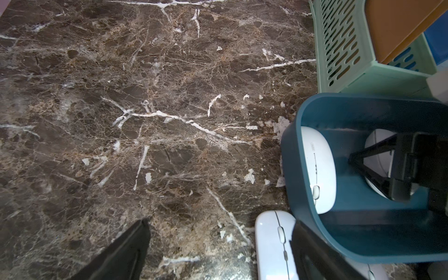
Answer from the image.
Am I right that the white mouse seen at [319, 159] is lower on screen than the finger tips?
no
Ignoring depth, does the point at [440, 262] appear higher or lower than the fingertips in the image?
lower
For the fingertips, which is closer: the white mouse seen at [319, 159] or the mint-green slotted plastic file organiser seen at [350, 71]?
the white mouse
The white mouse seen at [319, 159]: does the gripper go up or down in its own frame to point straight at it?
down
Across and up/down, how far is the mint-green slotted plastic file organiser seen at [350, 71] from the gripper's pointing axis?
17.8 cm right / 6.9 cm up
